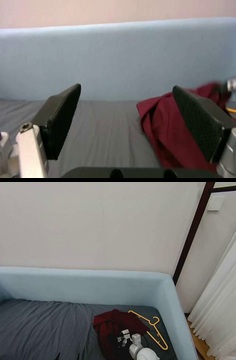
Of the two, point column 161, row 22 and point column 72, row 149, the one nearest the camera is point column 72, row 149.
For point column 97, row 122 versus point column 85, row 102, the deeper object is point column 85, row 102.
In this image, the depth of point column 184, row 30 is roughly 694 millimeters.
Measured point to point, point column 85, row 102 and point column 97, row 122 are 231 millimeters apart.
